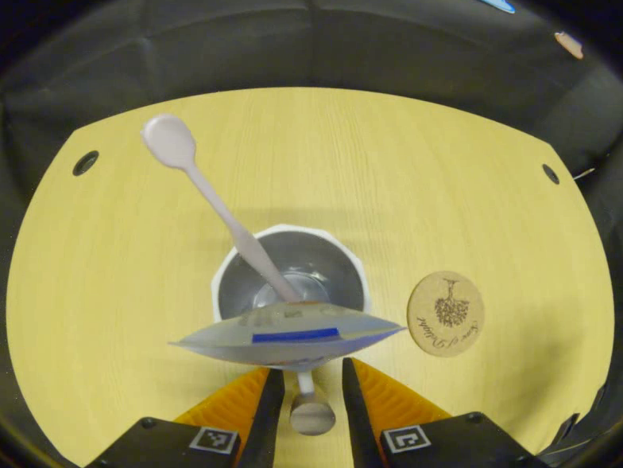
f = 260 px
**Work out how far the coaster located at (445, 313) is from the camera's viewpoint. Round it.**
0.21 metres.

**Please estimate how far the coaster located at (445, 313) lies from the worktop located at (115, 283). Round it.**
0.34 metres.

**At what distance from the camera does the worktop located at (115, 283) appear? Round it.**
0.21 metres.

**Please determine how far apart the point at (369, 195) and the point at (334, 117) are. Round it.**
0.16 metres.

